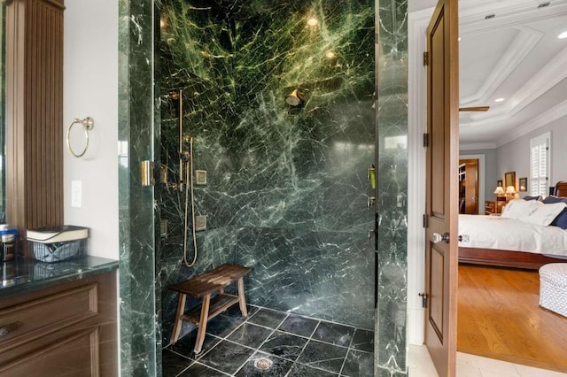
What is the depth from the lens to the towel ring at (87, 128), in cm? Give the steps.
Edge pixels: (87, 116), (76, 157)
Actual size across the view ≈ 21.1 cm
Apparent size = √((87 − 76)² + (157 − 116)²) = 42 px
Focal length ≈ 260 px
Distance from the camera = focal length × actual size ÷ apparent size = 260 × 21.1 ÷ 42 = 130.6 cm
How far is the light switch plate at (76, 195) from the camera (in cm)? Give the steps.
Edge pixels: (76, 180), (76, 207)
Actual size across the view ≈ 14.2 cm
Apparent size = 207 − 180 = 27 px
Distance from the camera = focal length × actual size ÷ apparent size = 260 × 14.2 ÷ 27 = 136.7 cm
